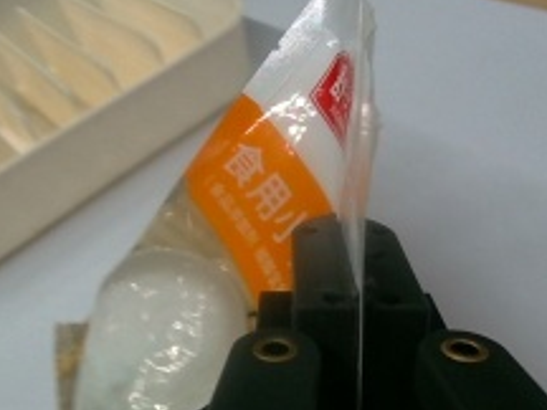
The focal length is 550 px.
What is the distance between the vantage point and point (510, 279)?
215 millimetres

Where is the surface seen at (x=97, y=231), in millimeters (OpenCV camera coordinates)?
(-90, 14, 283)

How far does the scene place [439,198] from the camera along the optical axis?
253 mm

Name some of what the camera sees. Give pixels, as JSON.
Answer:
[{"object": "bag", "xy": [279, 188]}]

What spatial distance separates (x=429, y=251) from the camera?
0.233 m

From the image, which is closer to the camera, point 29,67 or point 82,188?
point 82,188

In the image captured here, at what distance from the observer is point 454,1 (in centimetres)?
37.2

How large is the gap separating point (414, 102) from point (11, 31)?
25.5 centimetres

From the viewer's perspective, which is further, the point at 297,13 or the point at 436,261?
the point at 297,13

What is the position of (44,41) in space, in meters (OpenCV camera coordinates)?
(-0.147, -0.105, 0.362)

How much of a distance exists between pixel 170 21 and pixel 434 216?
0.203m

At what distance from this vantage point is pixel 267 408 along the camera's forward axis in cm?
6.0

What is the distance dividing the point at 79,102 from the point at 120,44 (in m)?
0.045

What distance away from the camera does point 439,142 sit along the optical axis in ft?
0.913

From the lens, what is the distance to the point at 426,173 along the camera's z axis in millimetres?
266

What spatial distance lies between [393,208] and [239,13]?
0.140 meters

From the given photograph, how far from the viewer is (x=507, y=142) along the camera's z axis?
269 mm
